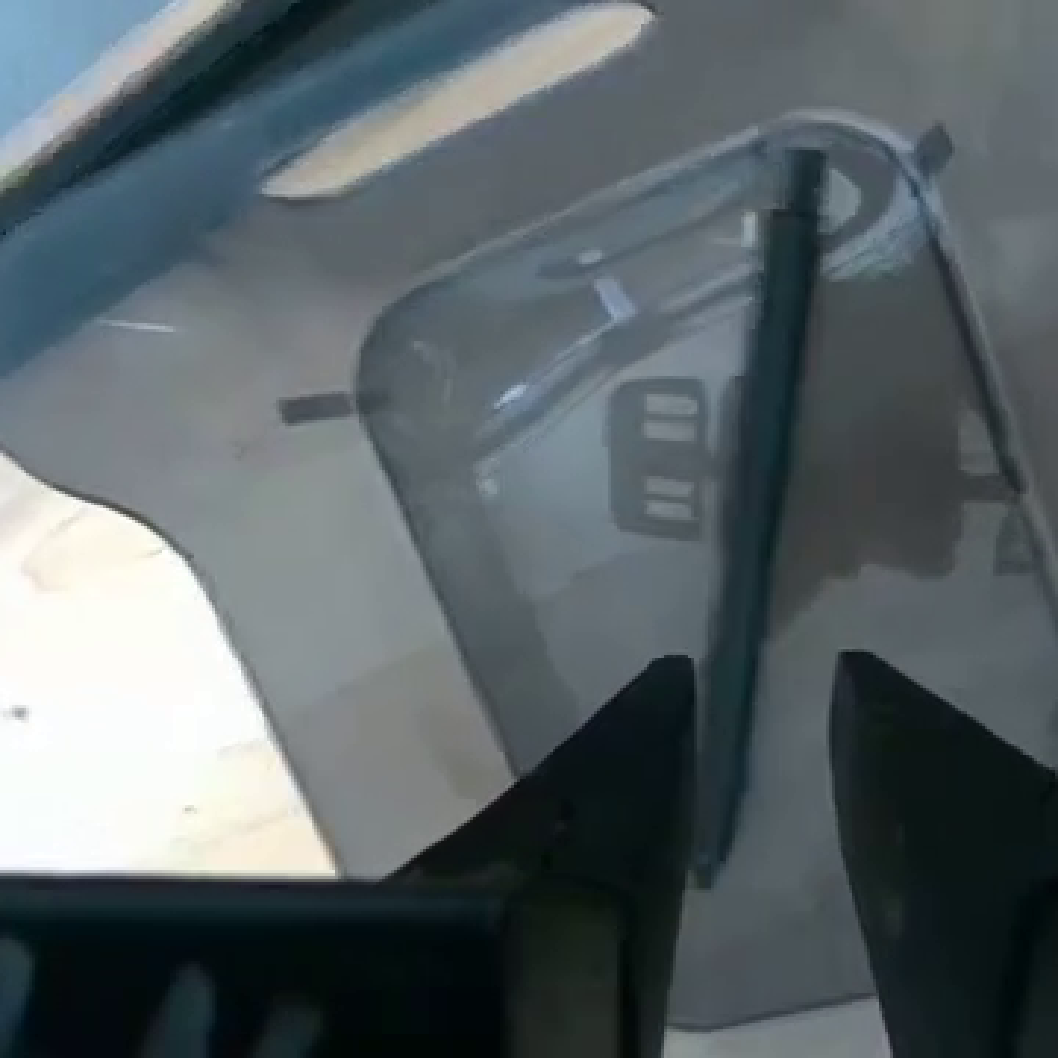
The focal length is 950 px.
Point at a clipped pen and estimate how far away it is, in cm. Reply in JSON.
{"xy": [792, 224], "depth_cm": 17.6}
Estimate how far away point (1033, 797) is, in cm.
7.0
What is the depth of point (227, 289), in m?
0.16
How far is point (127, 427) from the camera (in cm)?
14.1
